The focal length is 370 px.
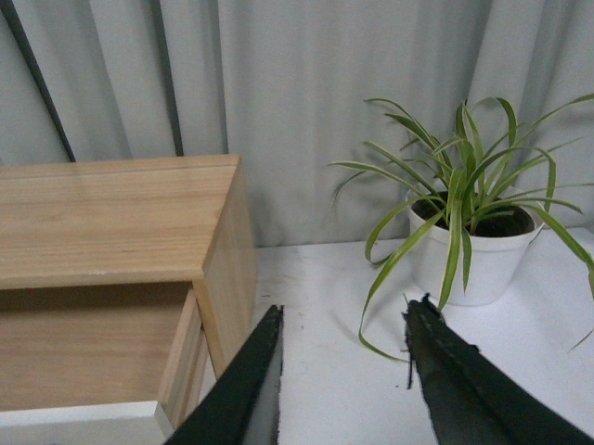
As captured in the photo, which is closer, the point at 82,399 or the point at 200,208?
the point at 82,399

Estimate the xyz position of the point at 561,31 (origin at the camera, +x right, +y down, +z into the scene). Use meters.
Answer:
(0.348, -0.258, 0.484)

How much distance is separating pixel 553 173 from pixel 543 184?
0.05 m

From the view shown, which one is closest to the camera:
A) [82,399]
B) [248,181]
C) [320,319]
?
[82,399]

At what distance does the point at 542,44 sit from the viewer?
0.50 metres

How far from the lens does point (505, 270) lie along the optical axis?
48.9cm

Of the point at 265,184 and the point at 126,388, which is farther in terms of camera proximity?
the point at 265,184

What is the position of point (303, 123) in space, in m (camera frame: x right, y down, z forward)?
(0.009, -0.153, 0.549)

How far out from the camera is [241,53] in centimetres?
48.4

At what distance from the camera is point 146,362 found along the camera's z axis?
1.014ft

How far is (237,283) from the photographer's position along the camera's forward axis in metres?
0.42

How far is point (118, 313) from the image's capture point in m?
0.36

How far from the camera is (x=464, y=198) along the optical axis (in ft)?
1.62

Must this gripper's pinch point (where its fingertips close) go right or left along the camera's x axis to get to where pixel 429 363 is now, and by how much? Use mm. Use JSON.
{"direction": "right", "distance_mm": 25}

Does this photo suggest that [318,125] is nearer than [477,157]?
No

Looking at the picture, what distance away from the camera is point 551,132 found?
541 millimetres

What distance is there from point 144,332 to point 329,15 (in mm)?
432

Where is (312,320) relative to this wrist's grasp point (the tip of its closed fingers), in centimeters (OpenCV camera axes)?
(1.3, 11.0, 42.4)

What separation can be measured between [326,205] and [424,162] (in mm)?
173

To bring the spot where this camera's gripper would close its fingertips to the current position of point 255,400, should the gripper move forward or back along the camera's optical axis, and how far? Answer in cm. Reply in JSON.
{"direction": "back", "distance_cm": 2.8}

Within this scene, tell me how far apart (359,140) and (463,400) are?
20.50 inches

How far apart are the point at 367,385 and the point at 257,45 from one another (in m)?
0.45

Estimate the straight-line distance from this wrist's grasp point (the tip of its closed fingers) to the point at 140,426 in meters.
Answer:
0.16

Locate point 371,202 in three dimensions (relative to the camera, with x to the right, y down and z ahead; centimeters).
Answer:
(12.6, -4.1, 62.9)

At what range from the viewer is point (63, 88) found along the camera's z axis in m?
0.49

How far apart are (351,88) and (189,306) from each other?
1.258ft

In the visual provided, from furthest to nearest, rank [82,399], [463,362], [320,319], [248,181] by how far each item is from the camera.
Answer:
[248,181] → [320,319] → [82,399] → [463,362]
